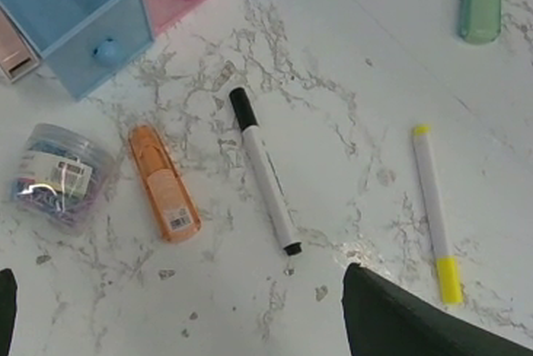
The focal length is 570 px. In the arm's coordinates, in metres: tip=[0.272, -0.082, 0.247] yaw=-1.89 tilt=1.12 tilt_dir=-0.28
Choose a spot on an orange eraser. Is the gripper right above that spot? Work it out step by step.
Orange eraser: at (166, 183)
Spot straight below the gripper: (209, 323)
Gap right in the image ≈ -0.026 m
Gap up in the image ≈ 0.092 m
Image right, in the arm's axes = (cos(yaw), sin(yaw)) = (cos(-1.89), sin(-1.89)) = (-0.314, -0.949)
Image up, in the arm's axes = (-sin(yaw), cos(yaw)) = (0.949, -0.314)
Move = gap right * image right + gap up * image up = -0.026 * (-0.314, -0.949) + 0.092 * (0.949, -0.314) = (0.095, -0.004) m
Target = tip + move = (0.272, -0.082) + (0.095, -0.004) = (0.367, -0.086) m
Length of the move = sqrt(0.095^2 + (-0.004)^2) = 0.095 m
Lined up (within 0.02 m)? 0.095 >= 0.02, so no
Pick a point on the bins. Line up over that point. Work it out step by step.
Bins: at (91, 48)
Spot straight below the gripper: (209, 323)
Gap right in the image ≈ -0.072 m
Gap up in the image ≈ 0.172 m
Image right, in the arm's axes = (cos(yaw), sin(yaw)) = (cos(-1.89), sin(-1.89)) = (-0.314, -0.949)
Image up, in the arm's axes = (-sin(yaw), cos(yaw)) = (0.949, -0.314)
Move = gap right * image right + gap up * image up = -0.072 * (-0.314, -0.949) + 0.172 * (0.949, -0.314) = (0.186, 0.014) m
Target = tip + move = (0.272, -0.082) + (0.186, 0.014) = (0.458, -0.068) m
Length of the move = sqrt(0.186^2 + 0.014^2) = 0.187 m
Lined up to begin with (within 0.02 m)? 0.187 >= 0.02, so no
